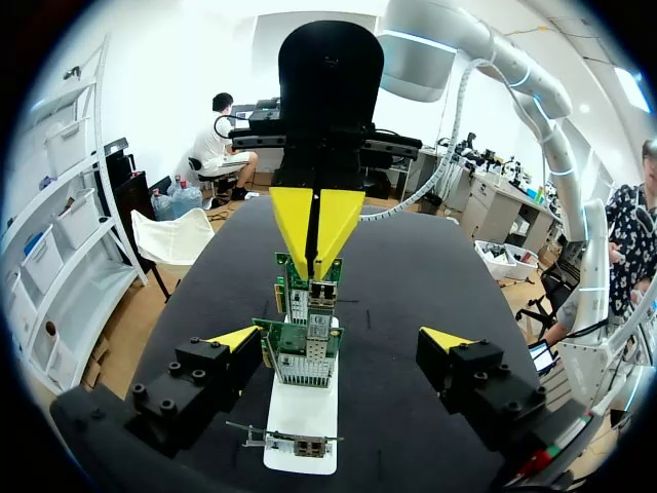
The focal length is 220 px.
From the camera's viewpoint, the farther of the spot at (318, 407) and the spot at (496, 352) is the spot at (318, 407).
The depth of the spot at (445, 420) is 19.6 centimeters.
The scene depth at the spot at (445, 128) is 228.8 centimeters.
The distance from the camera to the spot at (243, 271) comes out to 37.8 centimeters.
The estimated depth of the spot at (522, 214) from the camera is 164.0 centimeters.
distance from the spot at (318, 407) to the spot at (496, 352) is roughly 22.4 centimeters
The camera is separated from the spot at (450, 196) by 224.2 centimeters.
